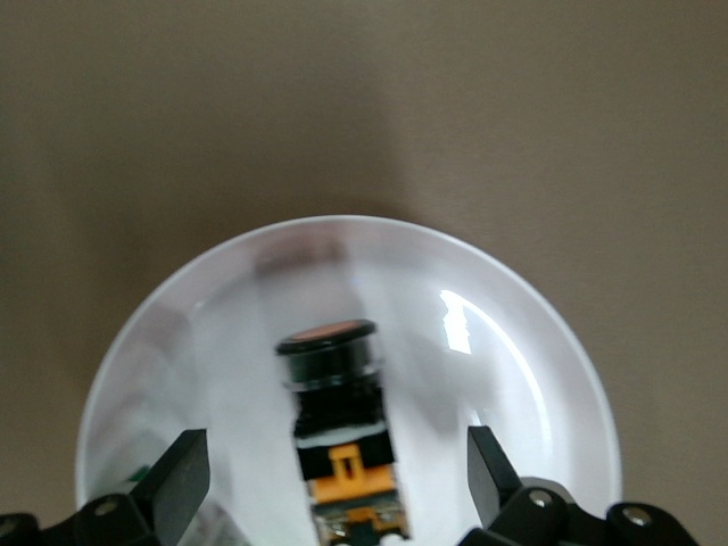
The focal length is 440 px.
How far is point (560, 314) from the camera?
0.16 meters

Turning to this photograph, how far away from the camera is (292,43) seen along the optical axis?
0.526 feet

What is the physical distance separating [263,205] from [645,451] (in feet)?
0.57

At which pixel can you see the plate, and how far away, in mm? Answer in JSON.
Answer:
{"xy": [512, 308], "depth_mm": 153}

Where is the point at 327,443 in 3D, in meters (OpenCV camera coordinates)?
(-0.012, 0.051, 0.133)

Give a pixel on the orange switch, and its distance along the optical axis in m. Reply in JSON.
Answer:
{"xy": [342, 432], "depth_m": 0.133}

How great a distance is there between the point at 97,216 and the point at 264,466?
113 mm

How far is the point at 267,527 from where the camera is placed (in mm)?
162

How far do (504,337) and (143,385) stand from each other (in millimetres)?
130

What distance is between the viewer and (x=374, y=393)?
14.0 centimetres

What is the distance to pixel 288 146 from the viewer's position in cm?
16.2

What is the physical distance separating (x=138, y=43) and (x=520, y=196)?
15.2 centimetres

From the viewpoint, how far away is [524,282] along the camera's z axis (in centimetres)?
14.9

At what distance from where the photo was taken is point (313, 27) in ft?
0.53

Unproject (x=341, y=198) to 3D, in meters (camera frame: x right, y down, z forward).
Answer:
(-0.009, -0.028, 0.163)

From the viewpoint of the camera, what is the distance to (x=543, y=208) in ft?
0.53
